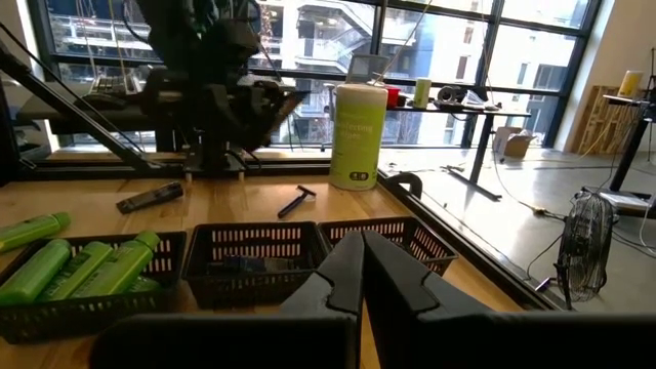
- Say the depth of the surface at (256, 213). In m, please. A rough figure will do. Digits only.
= 0.58
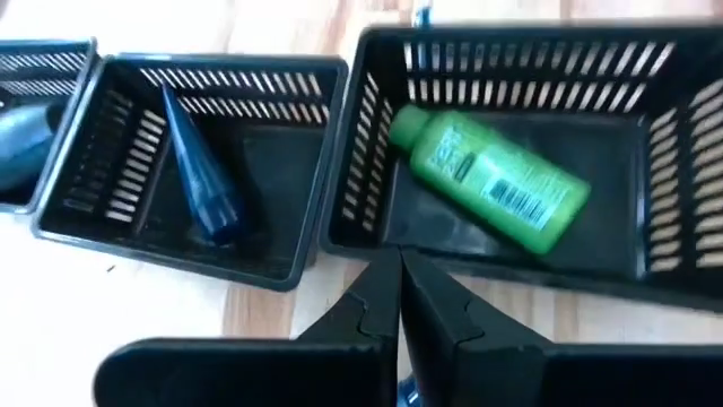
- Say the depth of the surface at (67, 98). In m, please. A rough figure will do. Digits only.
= 0.28
